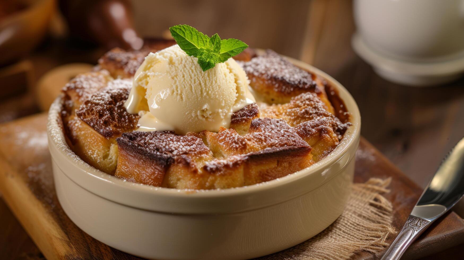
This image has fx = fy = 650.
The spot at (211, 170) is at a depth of 25.7cm.
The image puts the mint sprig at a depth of 28.4cm.
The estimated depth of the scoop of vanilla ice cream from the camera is 28.0cm.
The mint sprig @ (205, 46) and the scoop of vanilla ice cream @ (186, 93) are 2.3cm apart.
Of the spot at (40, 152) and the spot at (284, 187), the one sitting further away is the spot at (40, 152).
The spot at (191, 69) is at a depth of 28.2cm.
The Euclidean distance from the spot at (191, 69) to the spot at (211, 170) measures 5.0cm.
